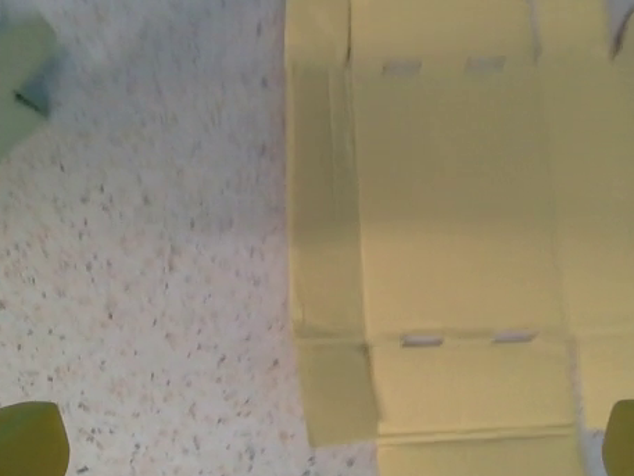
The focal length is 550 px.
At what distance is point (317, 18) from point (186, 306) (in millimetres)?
165

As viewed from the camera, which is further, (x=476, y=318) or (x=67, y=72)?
(x=67, y=72)

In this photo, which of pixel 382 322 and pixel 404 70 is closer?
pixel 382 322

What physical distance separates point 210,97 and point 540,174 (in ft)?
0.580

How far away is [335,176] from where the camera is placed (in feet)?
0.898

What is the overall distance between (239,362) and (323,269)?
6.1cm

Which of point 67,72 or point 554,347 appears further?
point 67,72

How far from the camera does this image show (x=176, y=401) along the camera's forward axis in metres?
0.262

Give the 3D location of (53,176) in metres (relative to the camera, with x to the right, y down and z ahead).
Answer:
(-0.136, -0.031, 0.279)

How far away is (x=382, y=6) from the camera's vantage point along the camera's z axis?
291 mm

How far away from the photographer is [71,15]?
0.293m

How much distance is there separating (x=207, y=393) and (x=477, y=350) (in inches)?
5.20

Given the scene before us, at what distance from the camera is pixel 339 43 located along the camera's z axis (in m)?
0.284

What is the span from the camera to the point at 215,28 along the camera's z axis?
292mm

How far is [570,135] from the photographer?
11.04 inches

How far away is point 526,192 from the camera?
0.906 ft

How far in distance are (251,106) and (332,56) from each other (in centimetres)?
5.0

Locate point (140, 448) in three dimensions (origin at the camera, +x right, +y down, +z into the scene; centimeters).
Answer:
(-8.3, 10.0, 25.9)

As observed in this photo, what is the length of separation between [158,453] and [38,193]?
0.469 feet

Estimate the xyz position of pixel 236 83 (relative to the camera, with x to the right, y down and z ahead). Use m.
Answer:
(-0.043, -0.082, 0.287)

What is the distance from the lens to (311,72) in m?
0.287
